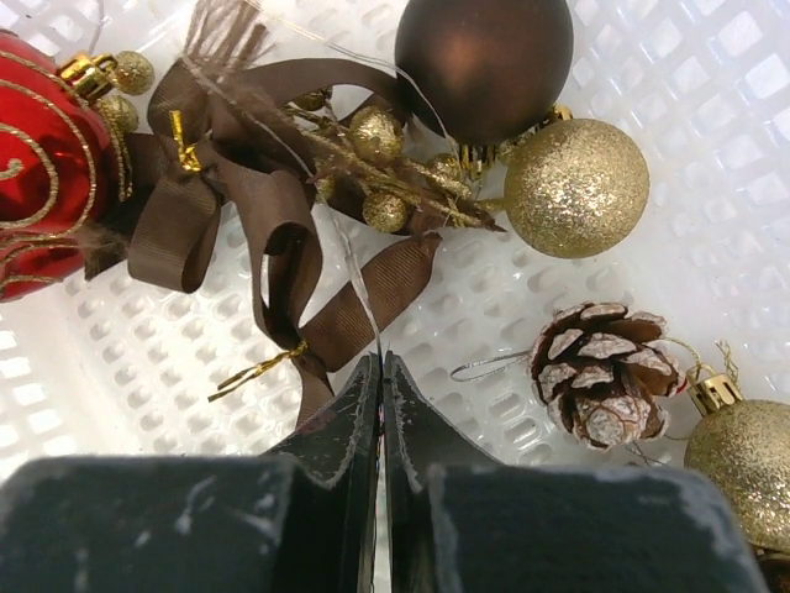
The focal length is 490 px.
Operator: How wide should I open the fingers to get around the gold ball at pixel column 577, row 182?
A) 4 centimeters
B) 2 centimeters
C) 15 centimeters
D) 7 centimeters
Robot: A
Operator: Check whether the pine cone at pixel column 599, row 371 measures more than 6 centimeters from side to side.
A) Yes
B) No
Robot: B
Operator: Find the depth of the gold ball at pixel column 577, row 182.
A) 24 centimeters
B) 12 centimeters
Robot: B
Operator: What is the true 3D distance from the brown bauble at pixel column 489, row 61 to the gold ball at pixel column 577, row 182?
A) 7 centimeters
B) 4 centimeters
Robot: B
